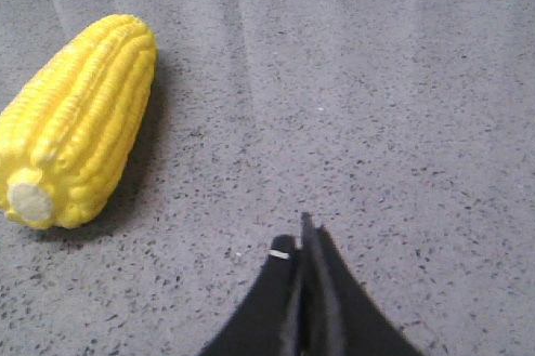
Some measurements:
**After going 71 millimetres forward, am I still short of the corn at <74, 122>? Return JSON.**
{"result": true}

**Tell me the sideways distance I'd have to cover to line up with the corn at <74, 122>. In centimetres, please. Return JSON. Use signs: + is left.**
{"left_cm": 8.7}

